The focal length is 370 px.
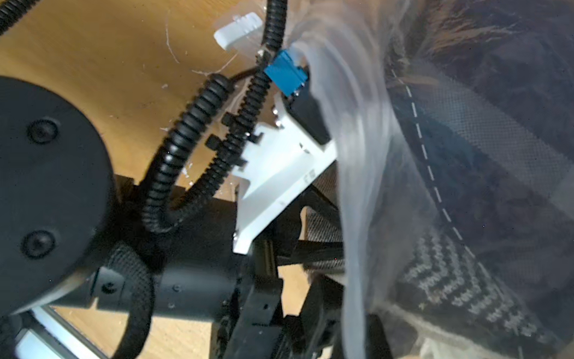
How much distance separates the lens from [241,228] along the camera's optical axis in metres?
0.177

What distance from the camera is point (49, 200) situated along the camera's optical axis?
0.114 meters

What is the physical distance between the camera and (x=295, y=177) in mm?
169

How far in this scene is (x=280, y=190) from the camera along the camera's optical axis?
6.72 inches

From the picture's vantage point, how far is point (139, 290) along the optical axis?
0.551 ft

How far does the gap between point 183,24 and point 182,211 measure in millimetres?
322

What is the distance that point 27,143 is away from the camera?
11.4 centimetres

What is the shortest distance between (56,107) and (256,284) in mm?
96

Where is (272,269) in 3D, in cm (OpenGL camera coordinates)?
(-0.5, -3.6, -17.4)

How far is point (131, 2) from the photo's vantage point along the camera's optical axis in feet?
1.435

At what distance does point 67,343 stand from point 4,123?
348mm

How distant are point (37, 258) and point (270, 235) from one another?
94mm

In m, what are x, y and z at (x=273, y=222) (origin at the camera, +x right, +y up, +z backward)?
(-0.005, -0.018, -0.188)

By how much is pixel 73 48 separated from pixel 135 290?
0.368 meters

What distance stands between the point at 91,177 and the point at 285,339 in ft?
0.339

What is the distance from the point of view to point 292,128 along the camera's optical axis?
168mm

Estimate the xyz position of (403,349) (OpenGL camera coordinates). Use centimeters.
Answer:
(7.4, -9.7, -23.3)

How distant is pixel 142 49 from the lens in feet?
1.401
